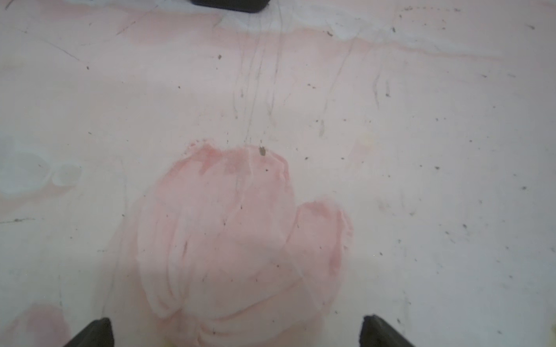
Could you estimate how far the printed tulip located at <232, 249> is from the camera?
1. 8.1 centimeters
2. 13.3 centimeters
2
How far is the point at <36, 285> from me, looking through this camera?
1. 10.7 centimeters
2. 7.0 centimeters
1
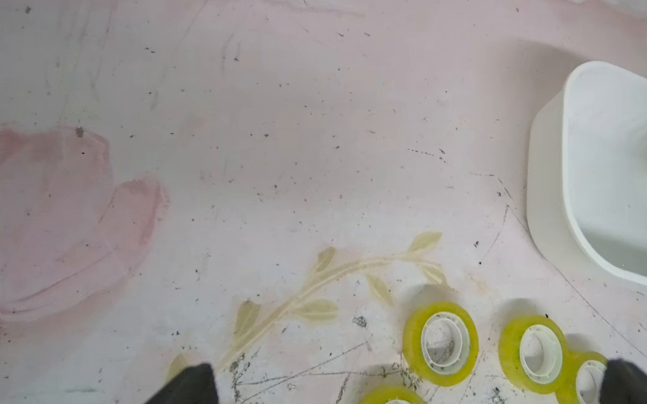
Could you estimate how far the point at <331, 254> is from the camera?
1. 10.5 centimeters
2. 17.5 centimeters
3. 48.5 centimeters
4. 29.1 centimeters
4
How far is the point at <635, 373> from me, looking through this camera?
1. 7.9 centimeters
2. 15.6 centimeters
3. 30.7 centimeters
1
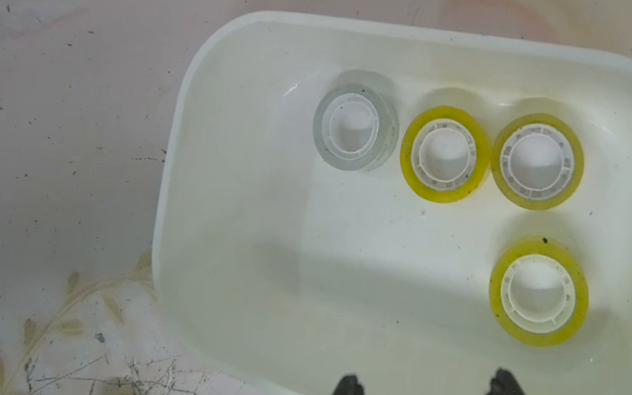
Could you estimate how far the point at <594, 1> is from the camera?
1. 19.5 centimeters
2. 36.9 centimeters
3. 10.3 centimeters
1
How far is the point at <541, 123> from me, looking through this camera?
1. 5.6 centimeters
2. 10.7 centimeters
3. 20.3 centimeters
4. 38.8 centimeters
3
